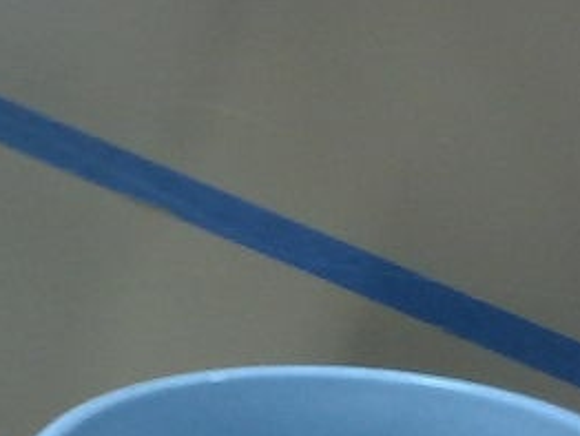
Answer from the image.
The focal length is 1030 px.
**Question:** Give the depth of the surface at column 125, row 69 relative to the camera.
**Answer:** 0.236 m

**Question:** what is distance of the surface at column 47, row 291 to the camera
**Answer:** 0.231 m

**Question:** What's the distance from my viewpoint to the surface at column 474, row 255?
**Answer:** 0.245 m

